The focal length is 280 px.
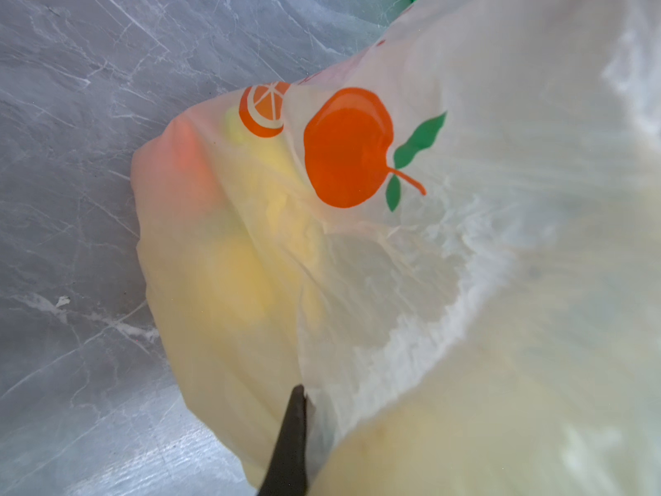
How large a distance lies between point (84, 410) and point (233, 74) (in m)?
0.281

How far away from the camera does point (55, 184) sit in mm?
179

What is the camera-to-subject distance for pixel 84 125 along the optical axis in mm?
191

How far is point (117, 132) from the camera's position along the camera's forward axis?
20.2 centimetres

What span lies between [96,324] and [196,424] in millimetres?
101

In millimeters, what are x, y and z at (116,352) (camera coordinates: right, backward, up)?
(-152, -186, -69)

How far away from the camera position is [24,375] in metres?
0.160

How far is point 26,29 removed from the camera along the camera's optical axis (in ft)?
0.589

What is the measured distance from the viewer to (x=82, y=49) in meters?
0.196

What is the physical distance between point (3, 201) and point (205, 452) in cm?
21.6

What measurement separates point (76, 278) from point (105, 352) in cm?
5.3

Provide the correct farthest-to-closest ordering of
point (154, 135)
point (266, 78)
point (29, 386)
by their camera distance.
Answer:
point (266, 78)
point (154, 135)
point (29, 386)

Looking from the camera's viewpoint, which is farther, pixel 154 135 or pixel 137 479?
pixel 154 135

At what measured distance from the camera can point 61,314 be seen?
0.172 meters

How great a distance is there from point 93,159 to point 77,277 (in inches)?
3.23

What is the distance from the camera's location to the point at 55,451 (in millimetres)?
164

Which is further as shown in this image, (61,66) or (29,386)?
(61,66)

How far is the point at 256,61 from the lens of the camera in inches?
10.79

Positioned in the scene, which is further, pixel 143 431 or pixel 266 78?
pixel 266 78

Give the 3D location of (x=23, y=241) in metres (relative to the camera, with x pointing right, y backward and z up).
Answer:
(-0.203, -0.166, 0.004)

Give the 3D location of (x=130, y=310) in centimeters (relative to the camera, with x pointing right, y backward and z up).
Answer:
(-14.7, -19.3, -4.3)

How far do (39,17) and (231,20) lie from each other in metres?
0.151

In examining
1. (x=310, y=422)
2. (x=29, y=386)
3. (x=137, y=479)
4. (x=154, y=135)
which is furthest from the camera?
(x=154, y=135)
